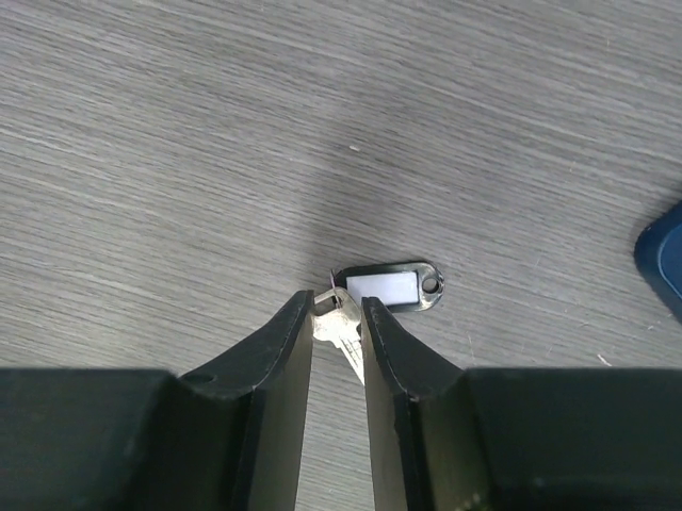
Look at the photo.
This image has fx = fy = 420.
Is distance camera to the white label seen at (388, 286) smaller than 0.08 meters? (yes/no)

No.

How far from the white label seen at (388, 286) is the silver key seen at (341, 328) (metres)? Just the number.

0.027

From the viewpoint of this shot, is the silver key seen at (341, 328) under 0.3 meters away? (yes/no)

Yes.

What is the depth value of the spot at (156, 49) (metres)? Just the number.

0.169

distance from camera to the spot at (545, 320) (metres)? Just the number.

0.181

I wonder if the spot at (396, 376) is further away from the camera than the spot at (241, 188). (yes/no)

No.

